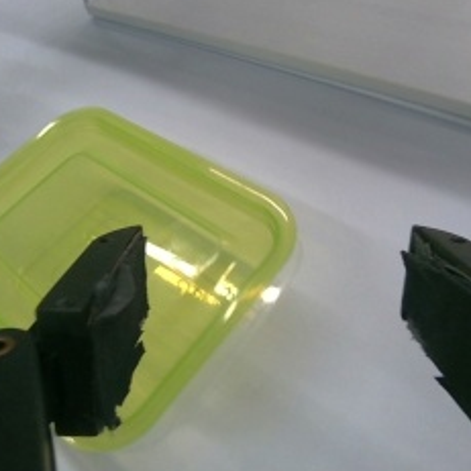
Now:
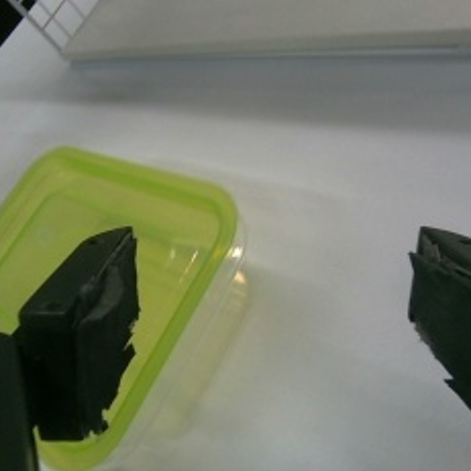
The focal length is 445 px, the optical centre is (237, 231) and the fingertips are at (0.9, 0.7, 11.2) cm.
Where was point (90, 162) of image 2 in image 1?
[131, 133]
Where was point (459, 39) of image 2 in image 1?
out of view
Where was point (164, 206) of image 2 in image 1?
[211, 204]
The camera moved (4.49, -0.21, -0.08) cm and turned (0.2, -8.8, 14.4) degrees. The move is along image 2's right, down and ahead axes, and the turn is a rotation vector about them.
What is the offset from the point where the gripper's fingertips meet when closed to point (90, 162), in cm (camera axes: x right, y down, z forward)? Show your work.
Same point in image 1: (131, 133)
Lens distortion: small
With the camera's turn undone = (131, 133) rotated by (-0.2, 8.8, -14.4) degrees = (181, 158)
Disparity in x = 181 − 90 = 91 px
Pixels from centre = 181 − 237 = -56 px
Depth = (focal length × move right − pixels from centre × move ahead) ÷ disparity = (445 × 4.49 − (-56) × (-0.08)) ÷ 91 = (1998.05 − 4.48) ÷ 91 = 1993.57 ÷ 91 = 21.9 cm
Right of the camera = (x − centre x) × depth ÷ focal length = (90 − 237) × 21.9 ÷ 445 = -7.2 cm
Down from the camera = (y − centre y) × depth ÷ focal length = (162 − 231) × 21.9 ÷ 445 = -3.4 cm
From the fingertips = (right, down, depth) − fingertips = (-7.2, -3.4, 21.9) − (0.9, 0.7, 11.2) = (-8.1, -4.1, 10.7) cm
Would closing now pinch that exact spot? no
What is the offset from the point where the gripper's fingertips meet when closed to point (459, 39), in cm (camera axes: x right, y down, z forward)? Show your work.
Same point in image 1: out of view, so can't triangulate
Estimated depth ≈ 20.3 cm
Right of the camera ≈ 10.2 cm
Down from the camera ≈ -8.9 cm
From the fingertips = (right, down, depth) − fingertips = (10.2, -8.9, 20.3) − (0.9, 0.7, 11.2) = (9.3, -9.6, 9.1) cm
Would closing now pinch that exact spot? no
